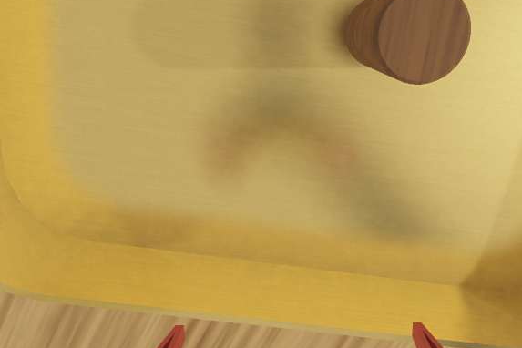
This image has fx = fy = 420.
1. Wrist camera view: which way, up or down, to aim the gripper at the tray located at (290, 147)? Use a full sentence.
To be aimed dead at the tray located at (290, 147), I should move in my camera view up.
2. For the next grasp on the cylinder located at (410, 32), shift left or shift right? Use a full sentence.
Horizontally, the cylinder located at (410, 32) is offset from the gripper to the right.
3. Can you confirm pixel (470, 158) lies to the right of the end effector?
yes
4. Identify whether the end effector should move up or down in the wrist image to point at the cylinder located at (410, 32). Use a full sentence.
To line up on the cylinder located at (410, 32), the camera view shows the gripper should go up.
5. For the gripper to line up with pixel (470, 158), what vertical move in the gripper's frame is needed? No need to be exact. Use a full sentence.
Measured in the wrist cam image, pixel (470, 158)'s vertical distance from the end effector's aim line is 4 cm up.
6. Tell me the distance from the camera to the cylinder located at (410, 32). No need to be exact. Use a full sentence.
The camera is separated from the cylinder located at (410, 32) by 13 cm.
